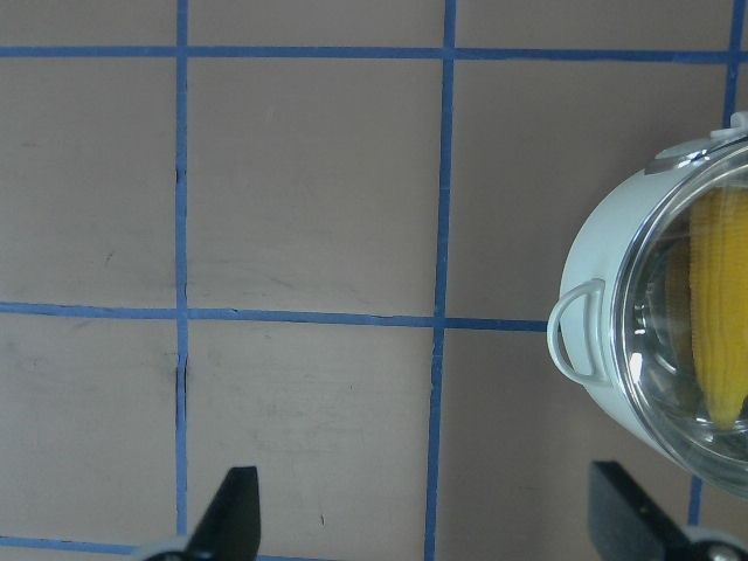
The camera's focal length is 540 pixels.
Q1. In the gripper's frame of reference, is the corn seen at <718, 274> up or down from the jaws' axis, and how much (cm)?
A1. Up by 3.9 cm.

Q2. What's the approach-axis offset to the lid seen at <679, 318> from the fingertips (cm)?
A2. 26.6 cm.

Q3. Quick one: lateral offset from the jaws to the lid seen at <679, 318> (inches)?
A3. Right by 8.9 in.

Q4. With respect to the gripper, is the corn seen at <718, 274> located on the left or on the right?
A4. Right.

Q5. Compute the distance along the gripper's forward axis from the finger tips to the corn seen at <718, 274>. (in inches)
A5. 9.1 in.

